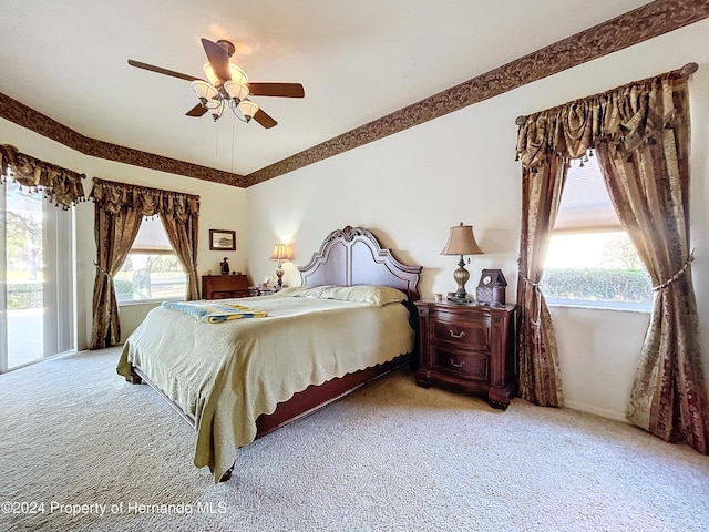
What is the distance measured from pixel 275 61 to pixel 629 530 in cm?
371

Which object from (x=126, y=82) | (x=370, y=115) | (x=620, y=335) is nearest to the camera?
(x=620, y=335)

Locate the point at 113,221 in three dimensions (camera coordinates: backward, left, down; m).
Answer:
(-4.39, 3.48, -0.65)

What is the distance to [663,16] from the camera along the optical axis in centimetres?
207

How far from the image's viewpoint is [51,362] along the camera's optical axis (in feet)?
11.8

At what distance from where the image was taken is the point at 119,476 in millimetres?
1713

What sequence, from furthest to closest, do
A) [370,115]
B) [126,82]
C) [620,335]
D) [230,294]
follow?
[230,294] > [370,115] > [126,82] > [620,335]

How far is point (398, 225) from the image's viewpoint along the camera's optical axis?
3611 millimetres

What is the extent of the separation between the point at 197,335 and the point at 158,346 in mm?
602

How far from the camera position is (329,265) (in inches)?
168

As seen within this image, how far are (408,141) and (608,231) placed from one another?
6.96ft

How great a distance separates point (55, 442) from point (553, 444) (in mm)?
3278

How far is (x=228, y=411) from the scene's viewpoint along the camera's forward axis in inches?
66.4

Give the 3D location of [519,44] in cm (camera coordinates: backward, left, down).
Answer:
(-248, -135, -181)

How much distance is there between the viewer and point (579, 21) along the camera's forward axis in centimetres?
225

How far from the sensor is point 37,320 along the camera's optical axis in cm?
361

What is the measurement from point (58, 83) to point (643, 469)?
214 inches

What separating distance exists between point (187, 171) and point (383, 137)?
3.50m

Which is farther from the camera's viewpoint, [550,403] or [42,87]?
[42,87]

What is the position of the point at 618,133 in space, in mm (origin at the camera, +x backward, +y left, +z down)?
(-2160, -1881, -943)

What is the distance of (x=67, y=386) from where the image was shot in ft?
9.61

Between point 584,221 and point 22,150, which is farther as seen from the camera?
point 22,150

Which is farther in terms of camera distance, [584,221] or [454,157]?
[454,157]
